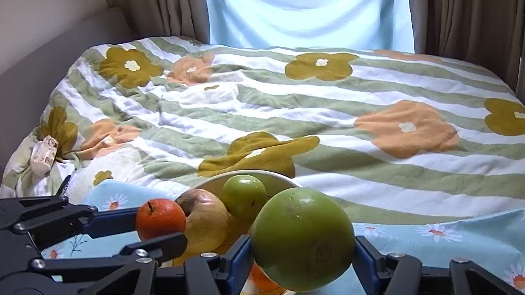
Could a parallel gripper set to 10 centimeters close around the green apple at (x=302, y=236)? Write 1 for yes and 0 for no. 1
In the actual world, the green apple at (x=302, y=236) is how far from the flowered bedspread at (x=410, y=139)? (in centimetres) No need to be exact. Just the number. 67
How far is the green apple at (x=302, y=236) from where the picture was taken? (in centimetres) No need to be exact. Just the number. 12
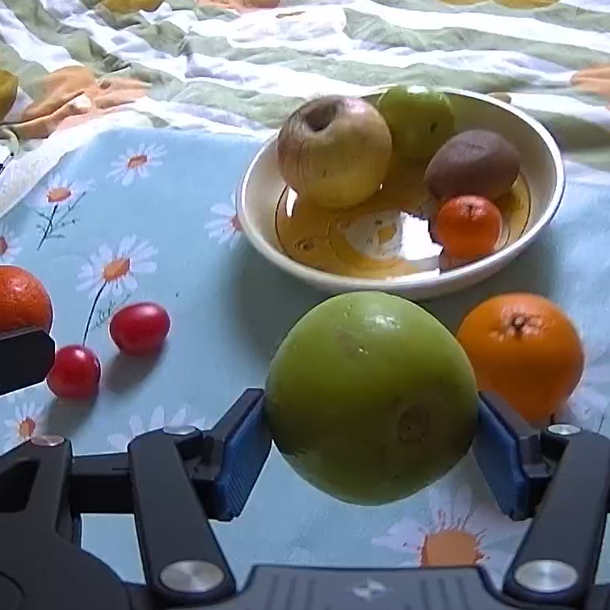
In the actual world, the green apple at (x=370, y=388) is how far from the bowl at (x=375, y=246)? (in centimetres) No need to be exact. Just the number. 25
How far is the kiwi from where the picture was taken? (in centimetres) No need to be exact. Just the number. 35
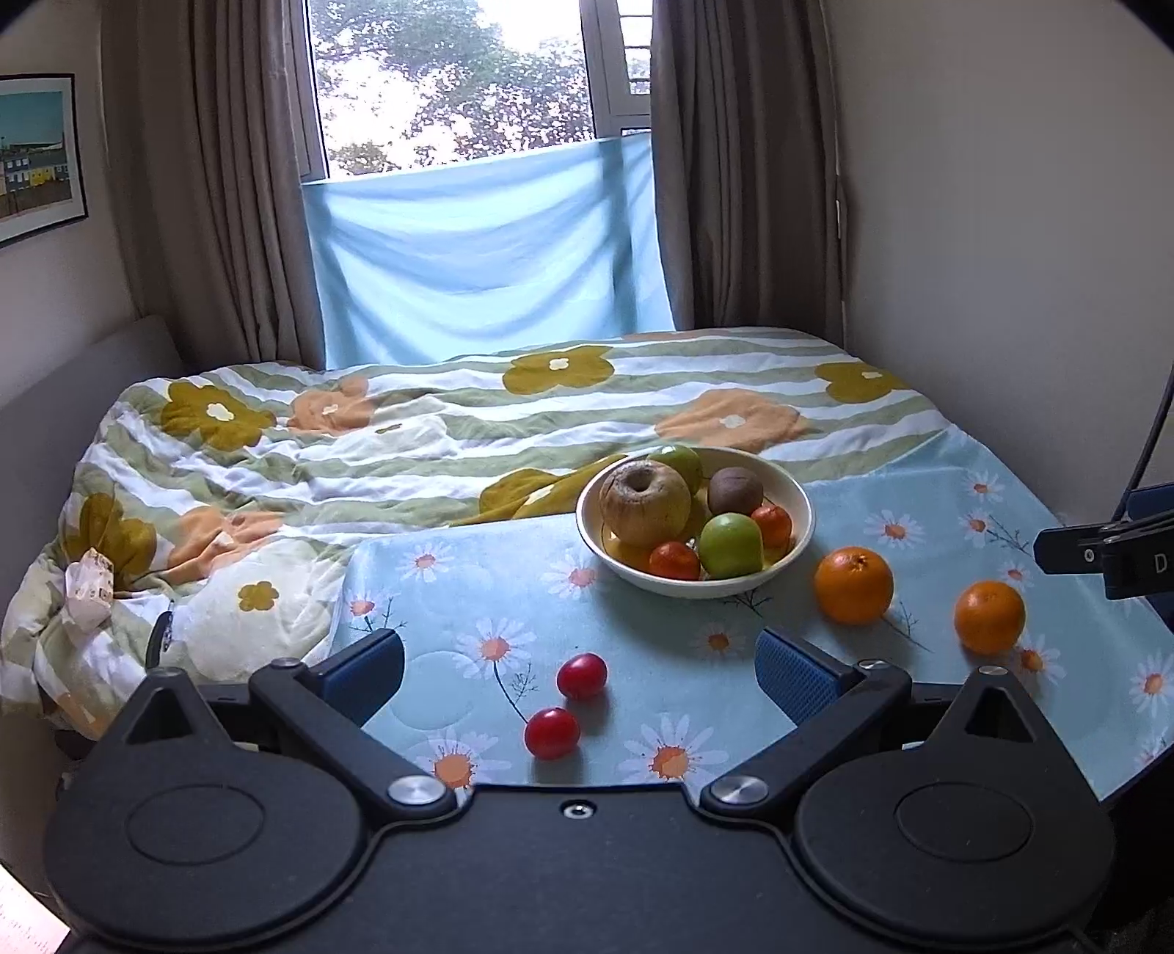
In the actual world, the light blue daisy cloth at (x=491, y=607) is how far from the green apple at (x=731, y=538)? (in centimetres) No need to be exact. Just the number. 19
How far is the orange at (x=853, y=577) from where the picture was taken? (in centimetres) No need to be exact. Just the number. 35
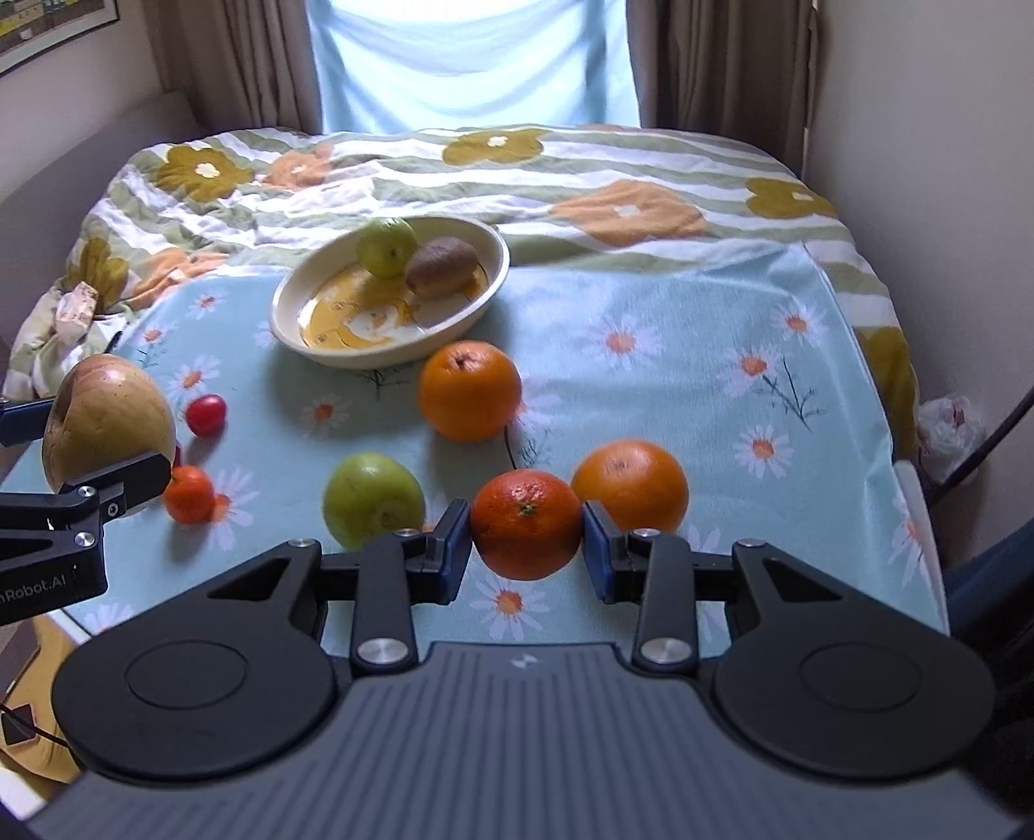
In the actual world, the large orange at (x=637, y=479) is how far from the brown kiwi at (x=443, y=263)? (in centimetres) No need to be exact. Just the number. 24
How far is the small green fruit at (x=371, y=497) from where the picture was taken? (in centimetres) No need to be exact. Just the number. 22
